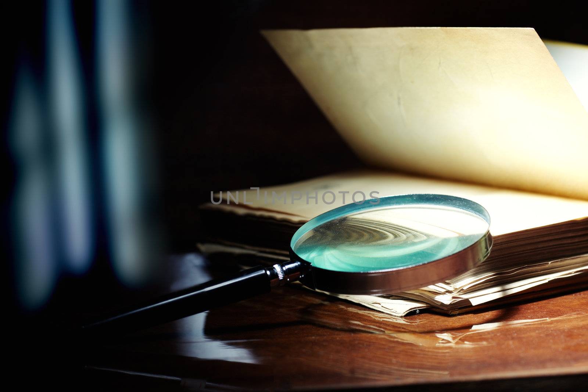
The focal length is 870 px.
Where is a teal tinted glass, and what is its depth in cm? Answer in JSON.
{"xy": [391, 233], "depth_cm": 39.5}
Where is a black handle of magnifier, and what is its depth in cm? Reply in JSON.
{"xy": [198, 298], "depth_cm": 36.0}
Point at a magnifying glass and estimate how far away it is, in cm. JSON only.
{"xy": [347, 255], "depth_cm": 37.7}
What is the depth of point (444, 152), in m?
0.483
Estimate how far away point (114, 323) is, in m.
0.354
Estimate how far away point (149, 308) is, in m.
0.357
